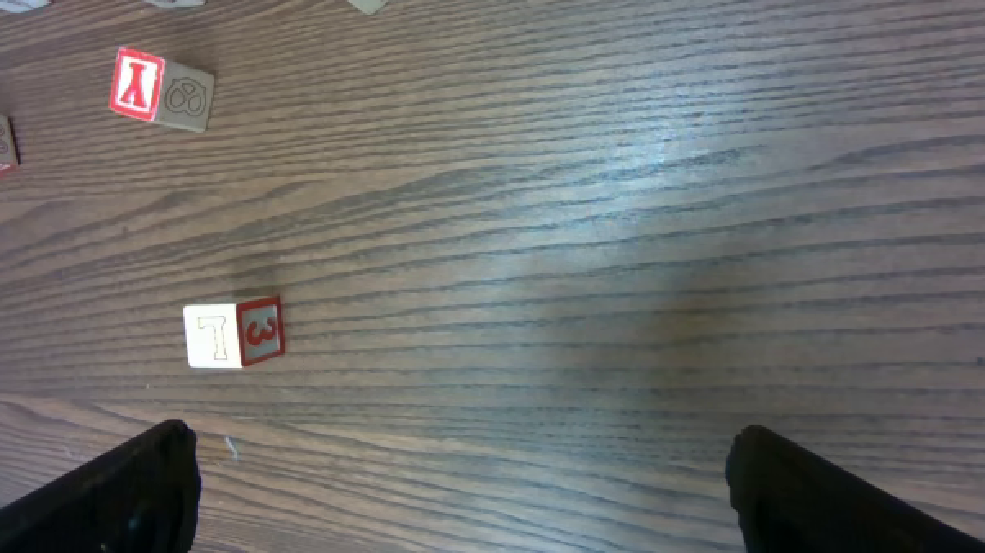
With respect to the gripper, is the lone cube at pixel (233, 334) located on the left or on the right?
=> Should be left.
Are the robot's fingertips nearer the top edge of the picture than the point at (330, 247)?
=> No.
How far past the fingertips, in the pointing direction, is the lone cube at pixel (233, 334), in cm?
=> The lone cube at pixel (233, 334): 12.7 centimetres.
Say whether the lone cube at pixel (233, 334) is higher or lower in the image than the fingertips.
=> In the image, the lone cube at pixel (233, 334) appears higher than the fingertips.
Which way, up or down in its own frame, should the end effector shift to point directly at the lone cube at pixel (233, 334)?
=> You'd move down.
